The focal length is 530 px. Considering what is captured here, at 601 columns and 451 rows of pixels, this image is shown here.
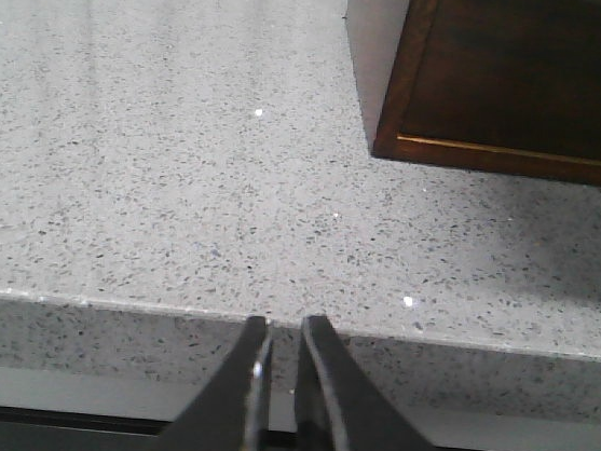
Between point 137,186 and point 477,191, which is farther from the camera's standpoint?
point 477,191

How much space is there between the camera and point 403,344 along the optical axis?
184mm

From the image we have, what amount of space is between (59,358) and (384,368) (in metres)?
0.11

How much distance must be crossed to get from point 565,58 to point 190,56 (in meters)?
0.23

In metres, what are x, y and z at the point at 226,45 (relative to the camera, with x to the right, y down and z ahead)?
(-0.055, -0.133, 0.388)

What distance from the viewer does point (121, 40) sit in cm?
36.8

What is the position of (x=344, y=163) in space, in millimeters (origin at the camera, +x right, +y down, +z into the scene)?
(23, -32, 273)

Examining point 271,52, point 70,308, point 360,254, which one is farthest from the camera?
point 271,52

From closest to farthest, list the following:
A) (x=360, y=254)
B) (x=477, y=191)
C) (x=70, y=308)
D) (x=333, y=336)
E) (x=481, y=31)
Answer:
(x=333, y=336)
(x=70, y=308)
(x=360, y=254)
(x=481, y=31)
(x=477, y=191)

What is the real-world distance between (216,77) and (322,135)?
0.09 meters

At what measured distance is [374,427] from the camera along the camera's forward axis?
74 millimetres

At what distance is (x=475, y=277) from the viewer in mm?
215

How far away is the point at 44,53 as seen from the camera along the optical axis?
1.090 feet

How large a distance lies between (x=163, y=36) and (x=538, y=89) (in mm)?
261

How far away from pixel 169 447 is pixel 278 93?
0.941 feet

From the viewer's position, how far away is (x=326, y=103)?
33.0 cm

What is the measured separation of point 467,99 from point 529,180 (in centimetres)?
5.8

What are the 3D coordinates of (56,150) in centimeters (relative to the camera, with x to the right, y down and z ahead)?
(-11.3, -3.5, 24.5)

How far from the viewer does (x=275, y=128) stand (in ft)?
0.96

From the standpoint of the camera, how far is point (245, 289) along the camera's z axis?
7.55 inches

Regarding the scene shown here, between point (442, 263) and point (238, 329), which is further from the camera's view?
point (442, 263)

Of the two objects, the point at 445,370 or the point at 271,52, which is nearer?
the point at 445,370

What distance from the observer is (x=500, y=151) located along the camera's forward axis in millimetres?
276
